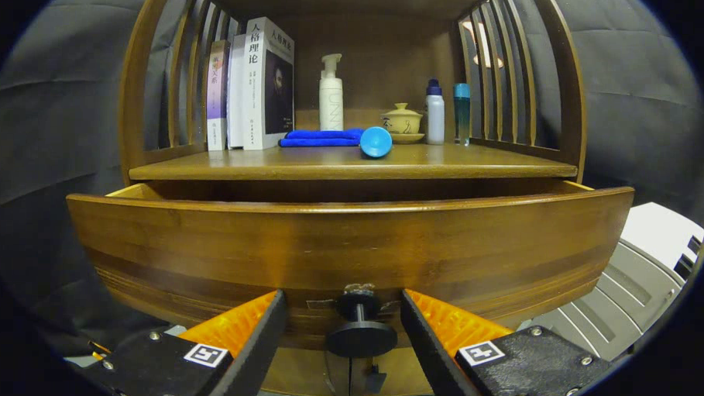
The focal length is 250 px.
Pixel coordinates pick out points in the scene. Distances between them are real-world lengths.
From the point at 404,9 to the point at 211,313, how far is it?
2.233ft

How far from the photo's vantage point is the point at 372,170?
208 mm

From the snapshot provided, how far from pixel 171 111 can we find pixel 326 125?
0.267 m

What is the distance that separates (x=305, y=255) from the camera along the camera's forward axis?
0.431ft

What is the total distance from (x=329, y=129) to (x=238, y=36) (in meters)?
0.263

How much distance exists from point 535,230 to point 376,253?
4.11 inches

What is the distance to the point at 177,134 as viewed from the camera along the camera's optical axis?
30.3 centimetres

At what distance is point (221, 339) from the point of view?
0.271ft

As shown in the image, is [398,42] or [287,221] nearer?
[287,221]

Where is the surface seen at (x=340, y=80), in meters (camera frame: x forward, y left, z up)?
(0.420, 0.020, 0.246)

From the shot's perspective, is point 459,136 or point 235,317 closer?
point 235,317

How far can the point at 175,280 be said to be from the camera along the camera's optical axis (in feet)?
0.453

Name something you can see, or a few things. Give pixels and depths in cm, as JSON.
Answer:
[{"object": "pump bottle", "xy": [331, 95], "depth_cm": 41.8}, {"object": "lidded teacup", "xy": [403, 121], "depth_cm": 41.3}, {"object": "blue cup", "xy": [376, 141], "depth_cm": 24.4}, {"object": "drawer", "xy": [350, 246], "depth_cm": 13.0}, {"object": "knob", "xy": [361, 338], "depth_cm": 11.3}, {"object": "folded blue cloth", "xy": [320, 138], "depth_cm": 39.6}]

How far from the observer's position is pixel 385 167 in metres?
0.208

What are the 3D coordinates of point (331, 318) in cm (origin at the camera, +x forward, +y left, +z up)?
(14.7, 1.3, -9.0)

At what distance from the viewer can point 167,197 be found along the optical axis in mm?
238

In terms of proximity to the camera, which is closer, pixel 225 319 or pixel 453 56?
pixel 225 319

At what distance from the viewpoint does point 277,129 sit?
42.2cm
